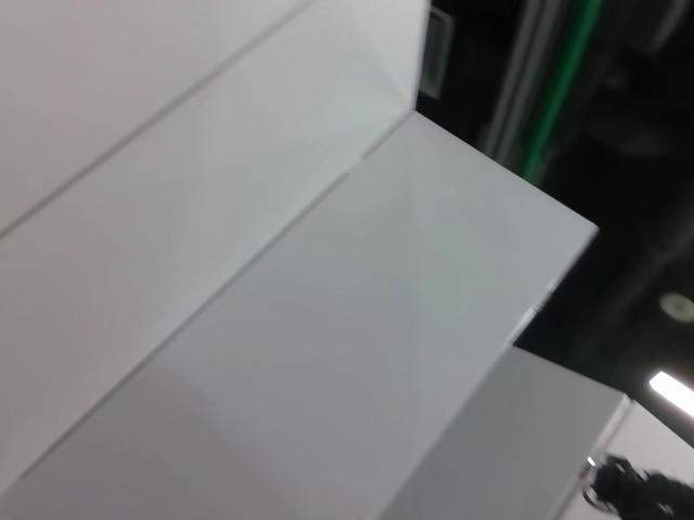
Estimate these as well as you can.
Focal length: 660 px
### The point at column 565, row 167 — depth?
The distance between the lens and the point at column 565, row 167 is 3.514 metres.

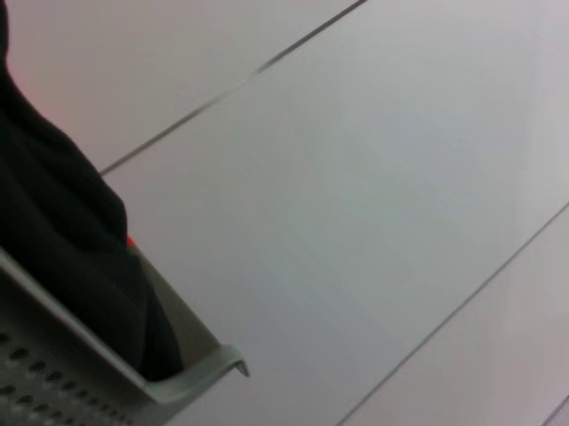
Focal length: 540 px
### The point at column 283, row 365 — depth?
The distance between the lens and the point at column 283, row 365 is 0.551 metres.

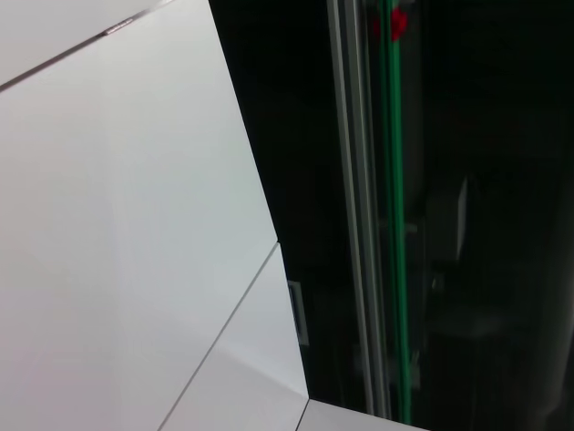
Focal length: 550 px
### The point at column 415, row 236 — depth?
The distance between the lens and the point at column 415, row 236 is 2.925 metres.

